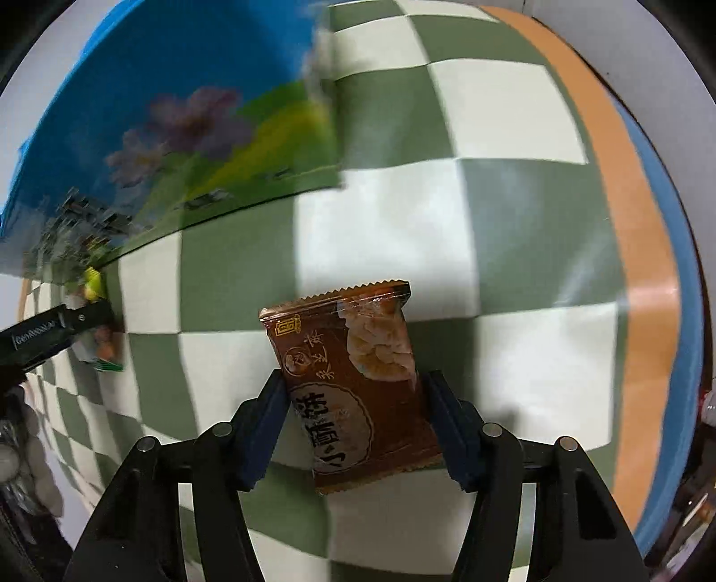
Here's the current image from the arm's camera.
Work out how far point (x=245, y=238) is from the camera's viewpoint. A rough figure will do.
142 mm.

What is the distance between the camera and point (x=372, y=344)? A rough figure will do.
99 mm.

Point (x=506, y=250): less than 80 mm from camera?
No.

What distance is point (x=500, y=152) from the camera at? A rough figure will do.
115 mm.

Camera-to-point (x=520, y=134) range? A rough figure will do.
112 mm.

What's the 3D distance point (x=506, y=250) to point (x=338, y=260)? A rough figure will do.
78 mm.

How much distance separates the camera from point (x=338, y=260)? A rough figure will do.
129 mm.

